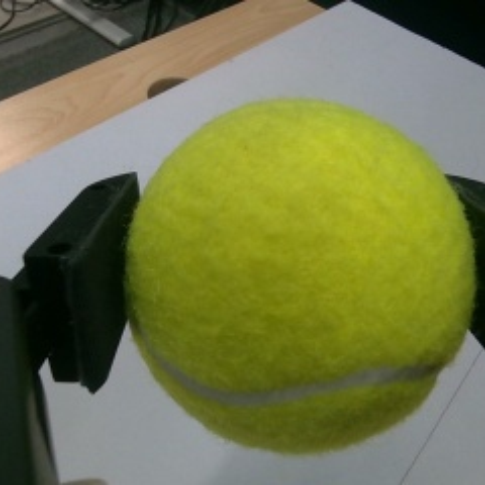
Width of the ball at (300, 273) please.
=> Around 2.5 inches.
If I'm looking through this camera, how far away is the ball at (300, 273)?
=> Around 2.7 inches.
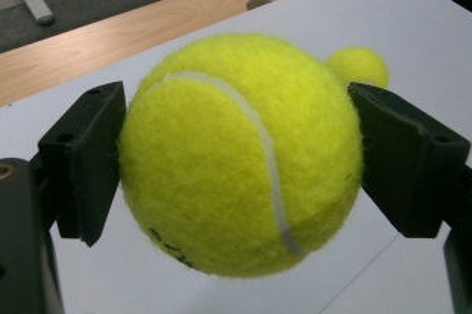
Width of the held ball at (242, 155) please.
=> Around 2.6 inches.
If I'm looking through this camera, how far away is the held ball at (242, 155)?
=> Around 3.0 inches.
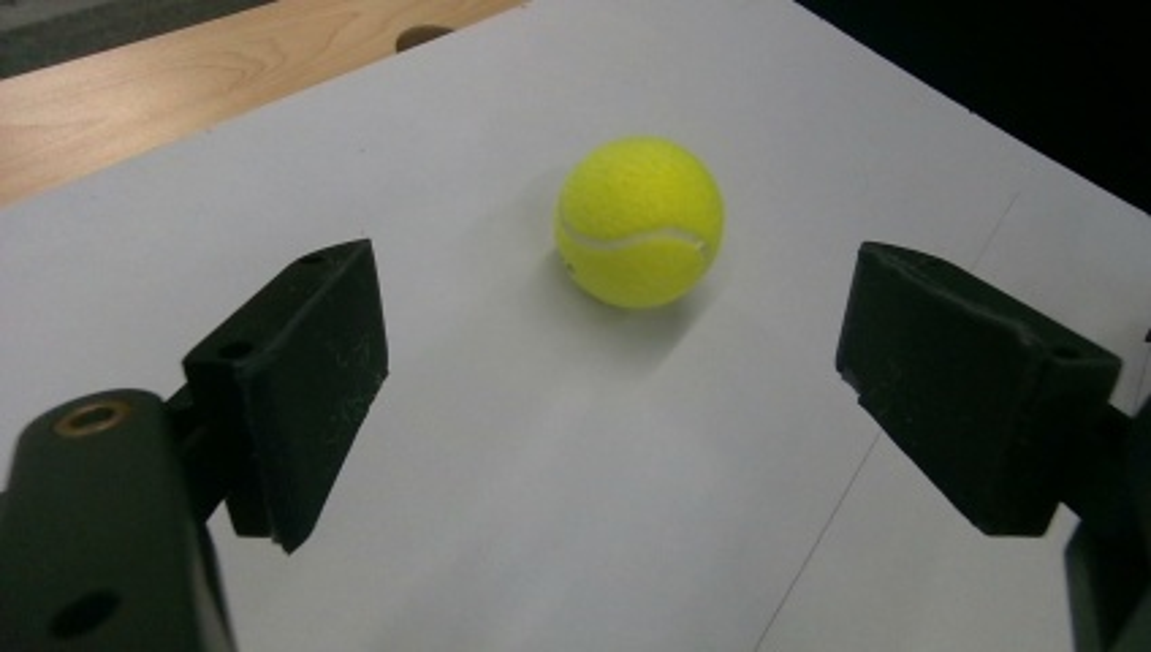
If I'm looking through this camera, how far away is the ball at (639, 221)?
=> Around 8.0 inches.
